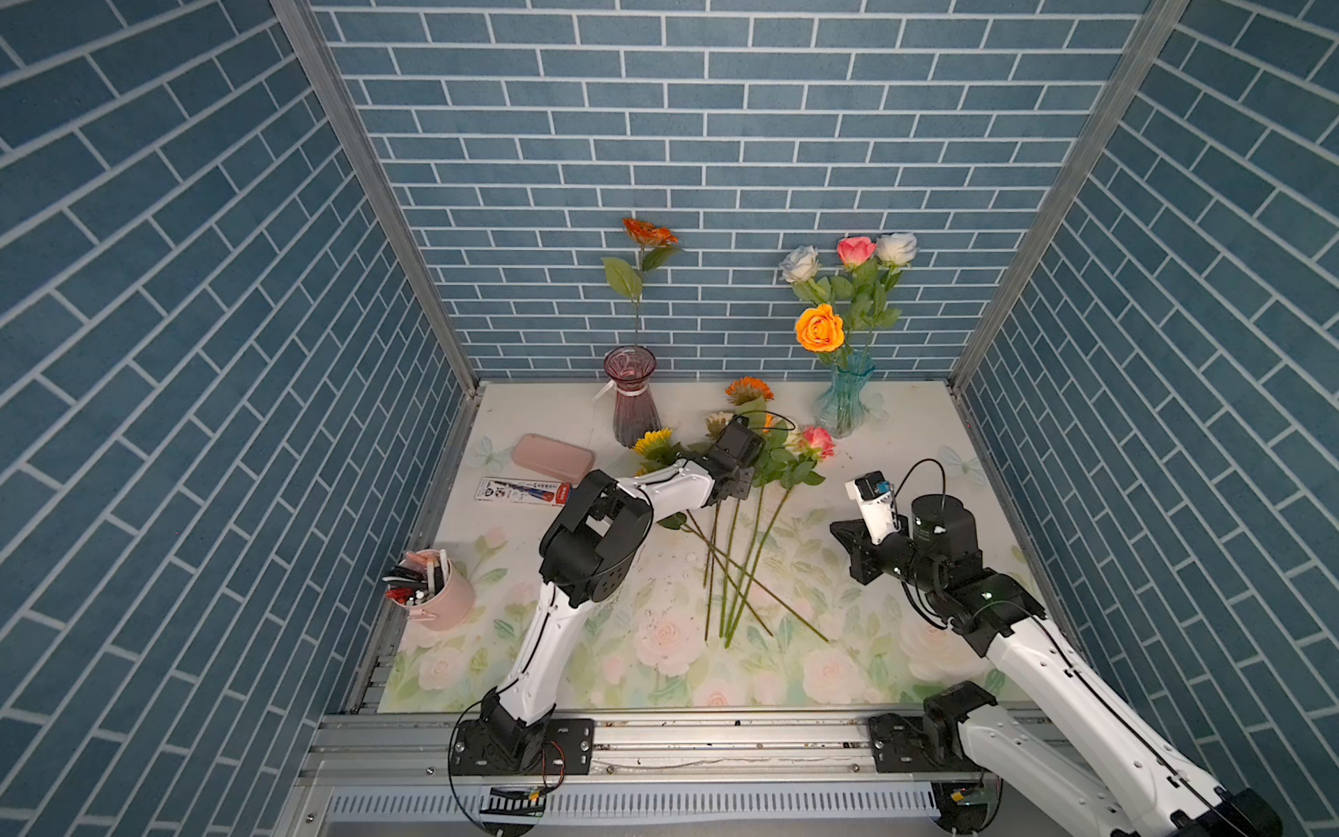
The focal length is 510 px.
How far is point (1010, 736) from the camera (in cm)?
59.5
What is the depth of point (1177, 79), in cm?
71.3
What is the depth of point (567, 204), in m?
0.933
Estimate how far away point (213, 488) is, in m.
0.598
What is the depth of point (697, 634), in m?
0.862
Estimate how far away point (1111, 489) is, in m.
0.819
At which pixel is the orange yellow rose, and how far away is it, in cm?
(818, 328), 82.7 cm
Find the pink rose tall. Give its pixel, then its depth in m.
(862, 292), 0.970 m
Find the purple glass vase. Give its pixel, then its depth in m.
(632, 366), 1.011 m
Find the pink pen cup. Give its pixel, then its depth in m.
(439, 592), 0.789 m
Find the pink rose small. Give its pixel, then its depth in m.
(817, 443), 1.066 m
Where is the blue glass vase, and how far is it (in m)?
(841, 409), 1.083 m
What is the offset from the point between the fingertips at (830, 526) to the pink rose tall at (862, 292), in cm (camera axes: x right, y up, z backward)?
10.5, 40.9, -17.4
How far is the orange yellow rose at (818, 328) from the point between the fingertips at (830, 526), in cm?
31.5
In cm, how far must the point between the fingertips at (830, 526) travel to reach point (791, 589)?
18.3
